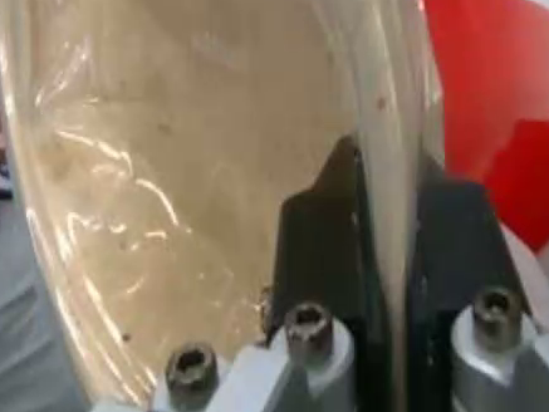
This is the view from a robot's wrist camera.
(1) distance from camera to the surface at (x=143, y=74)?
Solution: I'd say 19.9 centimetres.
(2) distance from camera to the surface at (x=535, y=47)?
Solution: I'd say 29.6 centimetres.
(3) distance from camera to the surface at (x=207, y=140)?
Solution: I'd say 19.6 centimetres.
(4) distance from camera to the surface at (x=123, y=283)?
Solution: I'd say 20.8 centimetres.
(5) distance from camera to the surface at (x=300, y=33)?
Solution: I'd say 16.6 centimetres.
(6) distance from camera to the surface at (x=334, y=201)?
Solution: I'd say 12.7 centimetres.
